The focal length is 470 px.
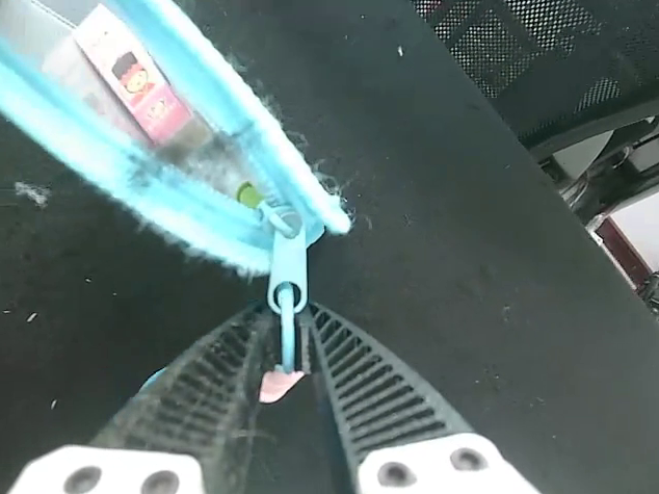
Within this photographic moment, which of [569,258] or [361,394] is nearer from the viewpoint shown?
[361,394]

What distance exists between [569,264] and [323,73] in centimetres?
25.0

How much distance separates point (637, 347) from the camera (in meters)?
0.38

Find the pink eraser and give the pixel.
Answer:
(139,81)

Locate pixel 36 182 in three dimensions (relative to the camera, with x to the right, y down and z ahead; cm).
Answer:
(-15.1, -3.3, 24.3)

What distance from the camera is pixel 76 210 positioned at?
24.6cm

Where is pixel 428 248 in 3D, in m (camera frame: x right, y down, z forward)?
(0.070, 0.001, 0.335)

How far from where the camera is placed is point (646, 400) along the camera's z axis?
363mm

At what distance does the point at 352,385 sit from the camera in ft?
0.34

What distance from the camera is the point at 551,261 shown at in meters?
0.38

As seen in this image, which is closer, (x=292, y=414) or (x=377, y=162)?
(x=292, y=414)

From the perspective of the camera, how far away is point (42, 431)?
20.4 centimetres

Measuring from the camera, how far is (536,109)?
0.46 meters

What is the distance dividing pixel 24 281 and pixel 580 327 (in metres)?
0.37

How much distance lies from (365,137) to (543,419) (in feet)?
0.75

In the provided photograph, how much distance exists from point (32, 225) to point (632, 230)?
1.67m

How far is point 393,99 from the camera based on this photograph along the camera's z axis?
1.254 ft

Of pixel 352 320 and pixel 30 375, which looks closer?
pixel 30 375
